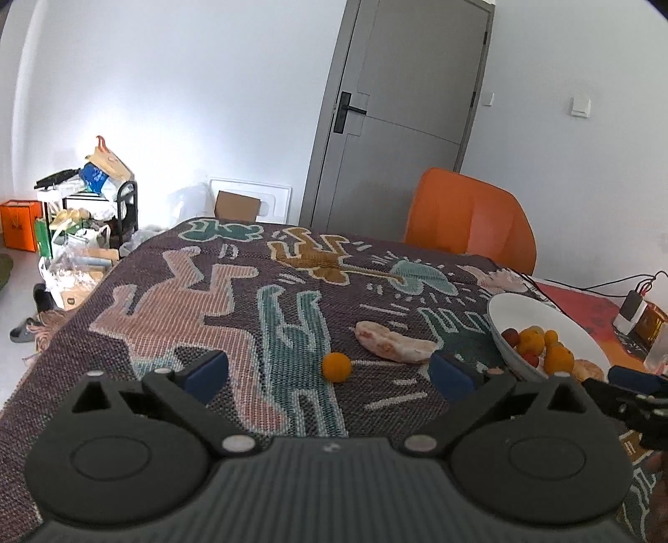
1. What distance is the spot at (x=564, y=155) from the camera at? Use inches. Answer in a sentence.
Relative to the camera, the spot at (x=564, y=155) sits at a depth of 35.9 in.
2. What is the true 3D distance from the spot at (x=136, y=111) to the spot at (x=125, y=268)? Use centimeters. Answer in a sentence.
Going straight from the spot at (x=136, y=111) to the spot at (x=125, y=268) covers 160.9 cm.
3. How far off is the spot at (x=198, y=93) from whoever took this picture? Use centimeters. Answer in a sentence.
Along the camera's viewing axis, the spot at (x=198, y=93) is 133.8 cm out.
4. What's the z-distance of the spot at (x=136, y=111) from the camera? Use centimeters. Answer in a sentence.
The spot at (x=136, y=111) is at a depth of 131.3 cm.
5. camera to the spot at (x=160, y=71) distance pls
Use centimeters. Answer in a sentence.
In this image, the depth of the spot at (x=160, y=71) is roughly 123.2 cm.
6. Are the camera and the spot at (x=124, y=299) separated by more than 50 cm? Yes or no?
no
